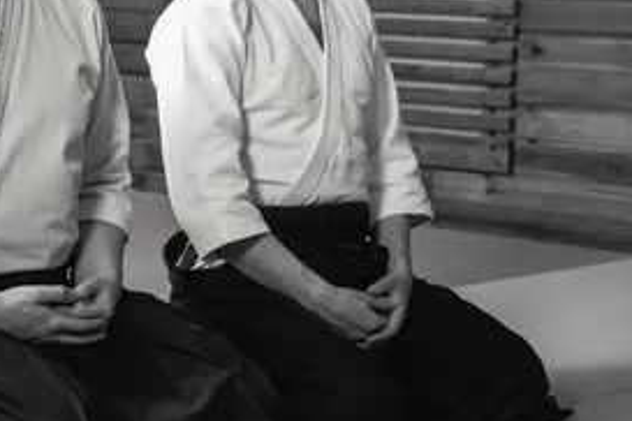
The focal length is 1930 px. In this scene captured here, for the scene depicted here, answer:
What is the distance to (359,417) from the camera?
3490 millimetres

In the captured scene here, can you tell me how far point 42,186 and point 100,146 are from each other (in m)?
0.24

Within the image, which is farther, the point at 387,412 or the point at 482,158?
the point at 482,158

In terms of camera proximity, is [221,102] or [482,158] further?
[482,158]

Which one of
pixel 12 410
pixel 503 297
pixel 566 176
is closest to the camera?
pixel 12 410

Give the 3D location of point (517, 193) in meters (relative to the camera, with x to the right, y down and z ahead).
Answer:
(0.66, -0.06, 6.32)

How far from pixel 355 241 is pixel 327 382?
379mm

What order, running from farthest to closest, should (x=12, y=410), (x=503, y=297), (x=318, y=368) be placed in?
(x=503, y=297) → (x=318, y=368) → (x=12, y=410)

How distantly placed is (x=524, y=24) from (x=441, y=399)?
8.99ft

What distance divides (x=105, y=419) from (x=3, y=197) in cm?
40

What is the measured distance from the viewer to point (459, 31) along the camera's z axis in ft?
21.0

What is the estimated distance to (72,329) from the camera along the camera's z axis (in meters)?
3.15

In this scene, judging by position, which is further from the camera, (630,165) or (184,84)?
(630,165)

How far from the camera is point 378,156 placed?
155 inches

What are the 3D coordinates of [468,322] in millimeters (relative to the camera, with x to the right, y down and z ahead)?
(303, 222, 3824)

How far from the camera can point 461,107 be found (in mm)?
6439

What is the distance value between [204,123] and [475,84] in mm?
2890

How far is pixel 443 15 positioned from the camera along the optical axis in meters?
6.45

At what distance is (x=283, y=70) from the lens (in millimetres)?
3704

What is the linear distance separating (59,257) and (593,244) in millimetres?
3141

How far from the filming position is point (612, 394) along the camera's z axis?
13.3ft

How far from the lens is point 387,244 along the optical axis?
3.86m

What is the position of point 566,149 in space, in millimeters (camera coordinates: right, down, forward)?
(805, -197, 6188)
